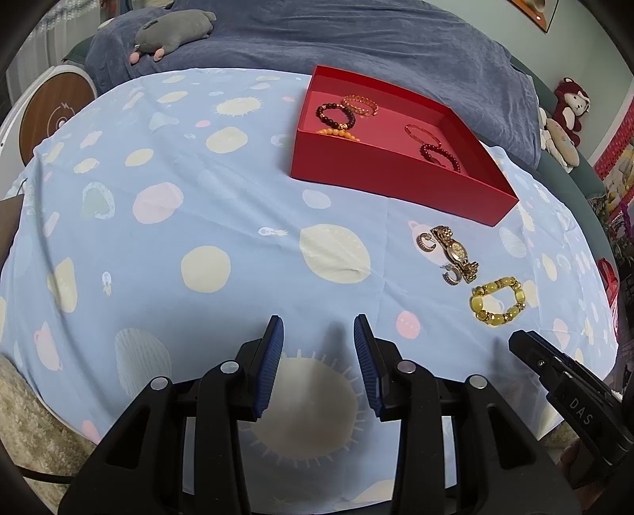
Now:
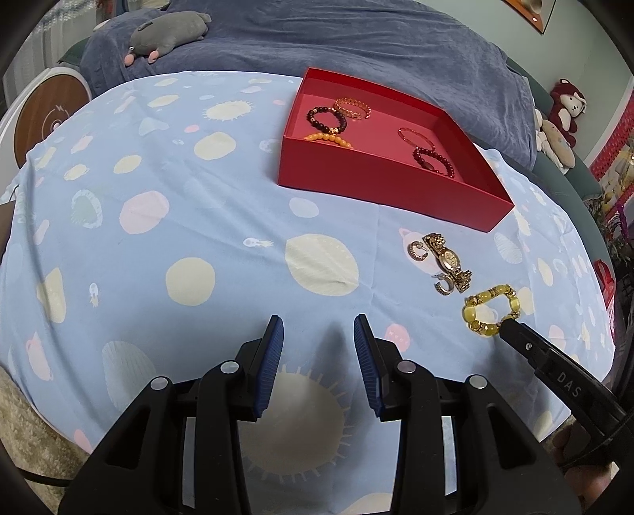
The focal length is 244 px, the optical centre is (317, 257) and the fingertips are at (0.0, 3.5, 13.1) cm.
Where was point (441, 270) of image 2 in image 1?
[449, 261]
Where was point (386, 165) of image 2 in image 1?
[394, 159]
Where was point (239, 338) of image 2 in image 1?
[252, 324]
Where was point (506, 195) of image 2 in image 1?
[511, 190]
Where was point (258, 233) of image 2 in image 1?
[273, 223]
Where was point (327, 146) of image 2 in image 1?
[338, 140]
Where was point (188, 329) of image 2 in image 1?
[202, 316]
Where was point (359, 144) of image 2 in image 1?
[368, 139]
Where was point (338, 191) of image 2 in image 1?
[349, 184]
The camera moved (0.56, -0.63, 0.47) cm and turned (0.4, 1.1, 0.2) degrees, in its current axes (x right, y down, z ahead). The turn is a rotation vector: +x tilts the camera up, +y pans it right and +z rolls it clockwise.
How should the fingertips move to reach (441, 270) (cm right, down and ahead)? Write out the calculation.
Match in image 1: (449, 261)
Lens distortion: too large to triangulate
Estimated depth: about 18.7 cm
Right of the camera: about 10.5 cm
Down from the camera: about 1.1 cm
Offset = (right, down, depth) - fingertips = (10.5, 1.1, 18.7) - (0.0, 3.5, 13.1) = (10.5, -2.4, 5.6) cm
Would closing now pinch that exact spot? no
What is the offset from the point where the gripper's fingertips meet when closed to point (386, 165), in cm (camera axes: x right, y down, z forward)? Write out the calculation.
Match in image 1: (394, 159)
Lens distortion: small
Without the rotation = (394, 159) rotated by (-0.4, -1.1, -0.2) degrees = (388, 161)
Disparity in y = 161 - 165 = -4 px, too small to triangulate
Estimated depth: about 17.3 cm
Right of the camera: about 5.3 cm
Down from the camera: about -7.1 cm
Offset = (right, down, depth) - fingertips = (5.3, -7.1, 17.3) - (0.0, 3.5, 13.1) = (5.3, -10.6, 4.2) cm
Would closing now pinch that exact spot? no
